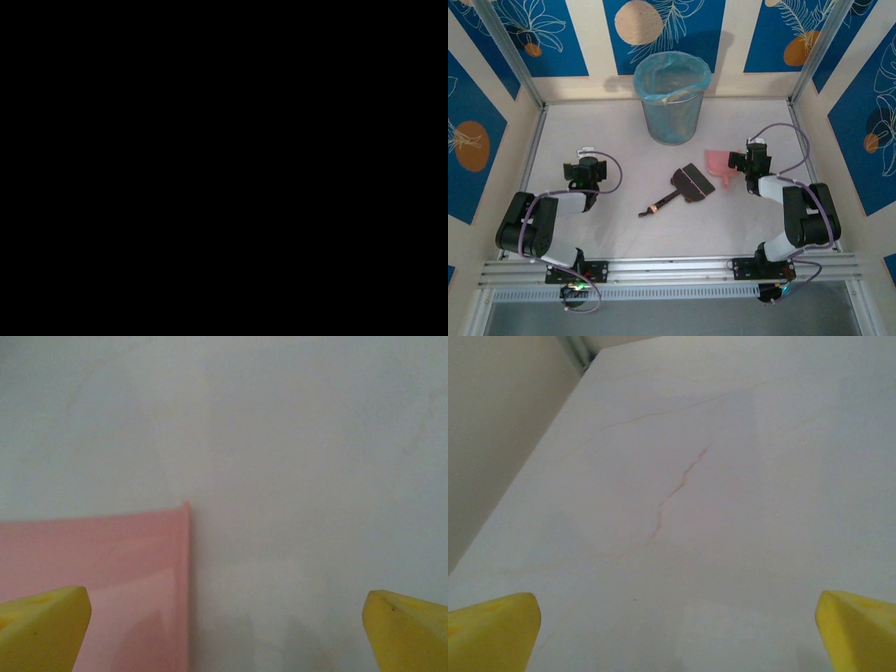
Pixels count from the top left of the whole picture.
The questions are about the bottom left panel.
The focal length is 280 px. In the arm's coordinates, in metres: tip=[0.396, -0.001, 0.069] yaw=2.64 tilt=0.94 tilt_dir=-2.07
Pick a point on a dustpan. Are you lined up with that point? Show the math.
Dustpan: at (98, 568)
Spot straight below the gripper: (225, 616)
Offset right in the image ≈ -0.071 m
Offset up in the image ≈ 0.024 m
Image right, in the arm's axes = (cos(yaw), sin(yaw)) = (cos(2.64), sin(2.64)) = (-0.877, 0.481)
Image up, in the arm's axes = (-sin(yaw), cos(yaw)) = (-0.481, -0.877)
Move = offset right × image right + offset up × image up = -0.071 × (-0.877, 0.481) + 0.024 × (-0.481, -0.877) = (0.051, -0.055) m
New position = tip + move = (0.396, -0.001) + (0.051, -0.055) = (0.447, -0.056) m
Distance to move = √(0.051² + (-0.055)²) = 0.075 m
Lined up (within 0.02 m)? 0.075 ≥ 0.02, so no
